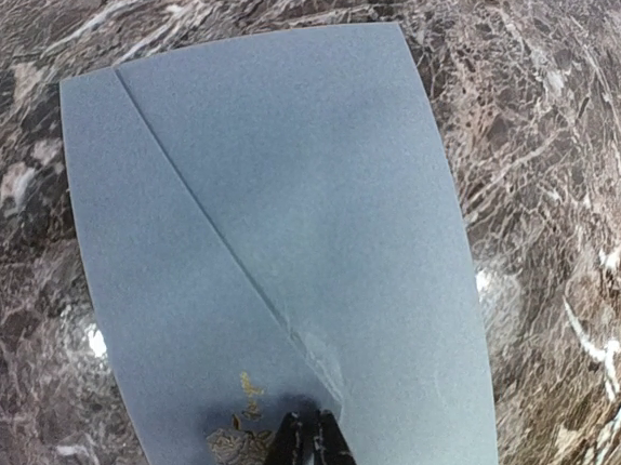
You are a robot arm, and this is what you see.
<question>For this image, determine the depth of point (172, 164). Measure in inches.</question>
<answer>The depth is 4 in.</answer>
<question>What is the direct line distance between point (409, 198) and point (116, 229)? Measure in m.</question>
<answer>They're about 0.10 m apart.</answer>
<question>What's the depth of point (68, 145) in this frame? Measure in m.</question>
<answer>It's about 0.09 m away.</answer>
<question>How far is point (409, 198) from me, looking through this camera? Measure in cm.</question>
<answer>12 cm from the camera.</answer>
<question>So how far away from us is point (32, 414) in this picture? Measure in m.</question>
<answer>0.08 m from the camera.</answer>
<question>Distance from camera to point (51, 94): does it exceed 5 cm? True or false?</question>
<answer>True</answer>
